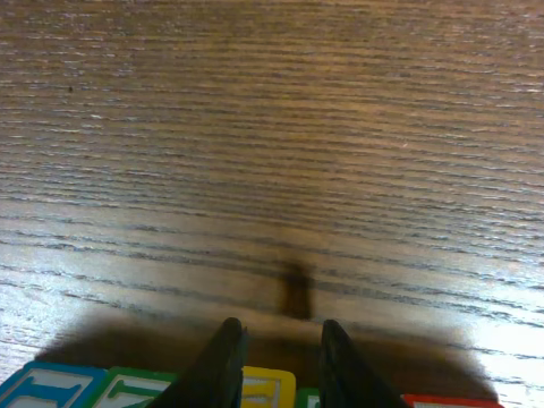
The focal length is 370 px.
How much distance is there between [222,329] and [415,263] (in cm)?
5.2

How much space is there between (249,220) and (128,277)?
0.138ft

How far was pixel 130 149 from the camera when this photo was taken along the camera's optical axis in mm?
99

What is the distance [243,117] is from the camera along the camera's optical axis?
0.09 meters

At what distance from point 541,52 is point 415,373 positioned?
8.9 cm

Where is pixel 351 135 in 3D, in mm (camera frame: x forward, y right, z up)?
(91, 20, 17)

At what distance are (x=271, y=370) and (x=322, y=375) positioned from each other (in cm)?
3.0

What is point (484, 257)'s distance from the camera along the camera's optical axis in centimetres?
9.4

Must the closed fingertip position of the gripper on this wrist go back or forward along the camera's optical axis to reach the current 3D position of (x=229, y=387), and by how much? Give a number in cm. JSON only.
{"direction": "back", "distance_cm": 1.9}

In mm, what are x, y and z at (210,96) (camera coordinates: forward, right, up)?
(93, -16, 27)

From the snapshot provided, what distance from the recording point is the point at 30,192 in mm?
107

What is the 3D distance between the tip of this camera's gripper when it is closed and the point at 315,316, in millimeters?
15

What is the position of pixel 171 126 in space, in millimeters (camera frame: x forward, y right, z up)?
(96, -26, 20)

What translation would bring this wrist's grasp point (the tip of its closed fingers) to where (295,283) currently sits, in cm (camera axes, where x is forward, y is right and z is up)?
(0.8, 0.5, 1.2)

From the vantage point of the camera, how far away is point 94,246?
109 mm

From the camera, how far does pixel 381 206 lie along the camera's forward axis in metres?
0.09

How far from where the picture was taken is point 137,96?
3.77 inches

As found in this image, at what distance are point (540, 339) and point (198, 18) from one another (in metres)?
0.12

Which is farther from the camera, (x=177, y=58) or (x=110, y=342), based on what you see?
(x=110, y=342)

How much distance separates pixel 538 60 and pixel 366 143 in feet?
0.14

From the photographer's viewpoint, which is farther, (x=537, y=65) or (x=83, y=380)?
(x=83, y=380)

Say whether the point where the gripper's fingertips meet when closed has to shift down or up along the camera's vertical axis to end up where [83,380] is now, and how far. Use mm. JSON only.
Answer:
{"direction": "down", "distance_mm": 20}

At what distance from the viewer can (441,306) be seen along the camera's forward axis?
99mm

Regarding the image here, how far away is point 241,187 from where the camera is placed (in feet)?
0.32
